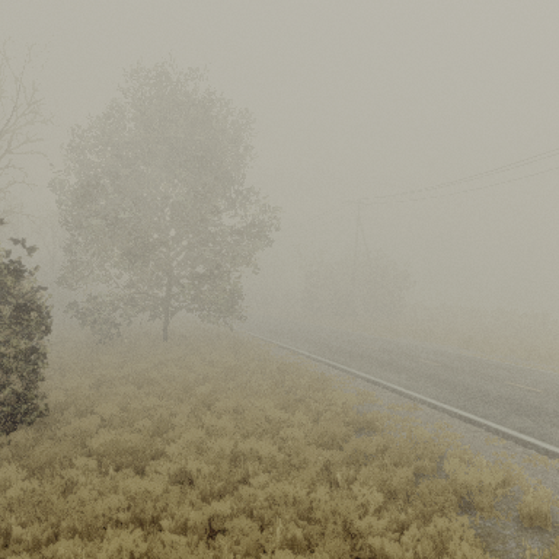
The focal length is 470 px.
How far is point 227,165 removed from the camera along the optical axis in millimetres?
26759

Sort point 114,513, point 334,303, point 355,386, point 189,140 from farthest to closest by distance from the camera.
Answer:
point 334,303
point 189,140
point 355,386
point 114,513

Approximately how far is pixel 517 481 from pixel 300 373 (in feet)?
31.4

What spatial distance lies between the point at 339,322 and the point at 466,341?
17.4m

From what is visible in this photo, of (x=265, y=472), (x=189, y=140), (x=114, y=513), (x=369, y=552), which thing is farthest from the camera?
(x=189, y=140)

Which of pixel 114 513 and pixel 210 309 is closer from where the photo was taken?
pixel 114 513

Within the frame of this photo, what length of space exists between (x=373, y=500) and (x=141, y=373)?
1155cm

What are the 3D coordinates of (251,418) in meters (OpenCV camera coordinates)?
(-0.65, 3.26, 10.68)

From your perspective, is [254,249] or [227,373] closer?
[227,373]

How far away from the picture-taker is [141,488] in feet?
23.8

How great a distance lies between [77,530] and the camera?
21.9 feet

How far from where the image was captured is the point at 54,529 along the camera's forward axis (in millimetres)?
6685

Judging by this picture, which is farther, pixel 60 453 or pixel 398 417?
pixel 398 417

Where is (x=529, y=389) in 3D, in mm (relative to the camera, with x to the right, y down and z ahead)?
(7903, 3520, 14336)

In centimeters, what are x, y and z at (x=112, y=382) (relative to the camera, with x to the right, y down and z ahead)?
(-567, 356, 1595)

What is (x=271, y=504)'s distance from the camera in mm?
7285

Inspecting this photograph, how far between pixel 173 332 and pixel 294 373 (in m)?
15.7

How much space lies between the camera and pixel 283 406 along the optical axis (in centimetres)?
1295

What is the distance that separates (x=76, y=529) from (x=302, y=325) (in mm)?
31002

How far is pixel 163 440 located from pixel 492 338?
22867 millimetres
